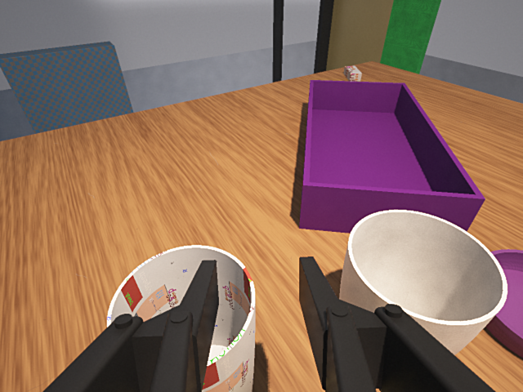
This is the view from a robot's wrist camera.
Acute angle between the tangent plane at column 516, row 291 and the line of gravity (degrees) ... 90°
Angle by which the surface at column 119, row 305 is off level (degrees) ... 89°
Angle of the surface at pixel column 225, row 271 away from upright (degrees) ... 1°
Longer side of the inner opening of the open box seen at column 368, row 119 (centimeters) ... 29.8cm
